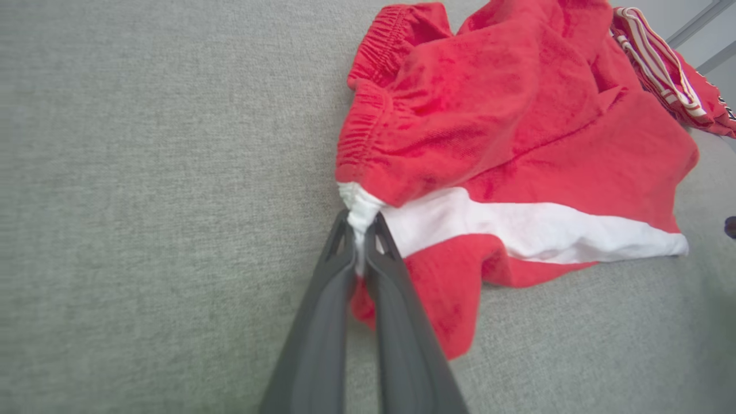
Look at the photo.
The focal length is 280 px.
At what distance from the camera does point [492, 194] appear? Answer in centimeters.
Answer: About 14.8 cm from the camera.
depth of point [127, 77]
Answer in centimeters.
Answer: It's about 13.6 cm away.
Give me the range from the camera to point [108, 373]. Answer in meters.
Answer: The camera is 0.090 m from point [108, 373].
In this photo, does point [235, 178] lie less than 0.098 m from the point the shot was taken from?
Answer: No.
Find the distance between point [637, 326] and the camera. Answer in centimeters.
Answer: The camera is 16.4 cm from point [637, 326].
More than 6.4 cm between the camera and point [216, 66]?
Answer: Yes.
